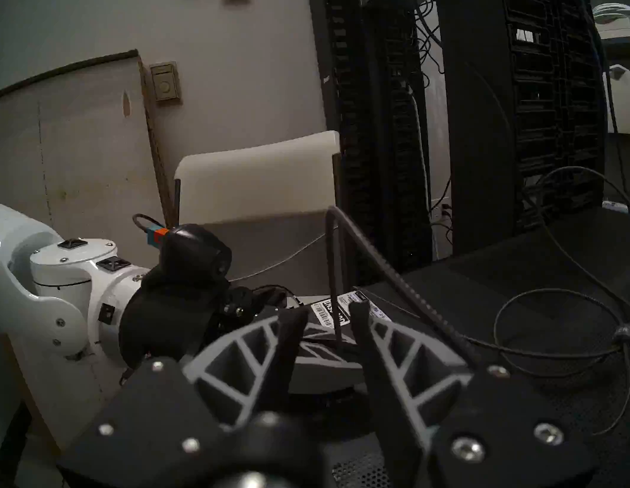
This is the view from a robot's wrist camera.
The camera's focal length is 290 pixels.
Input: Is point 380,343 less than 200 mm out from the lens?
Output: yes
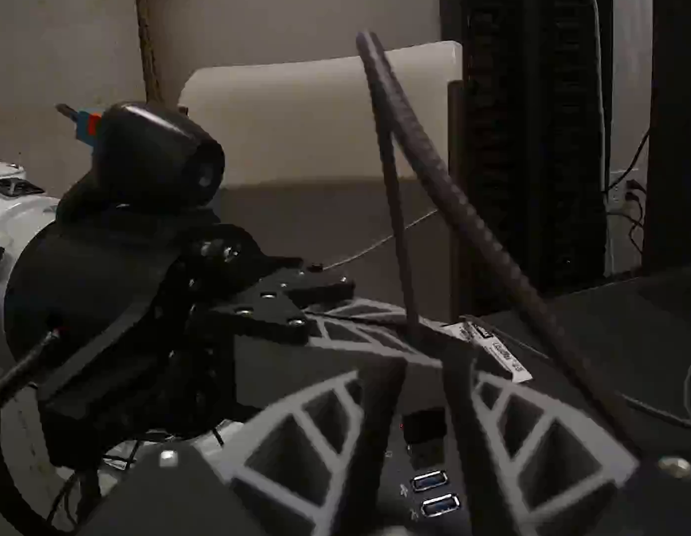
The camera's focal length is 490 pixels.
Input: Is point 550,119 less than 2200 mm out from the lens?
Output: yes
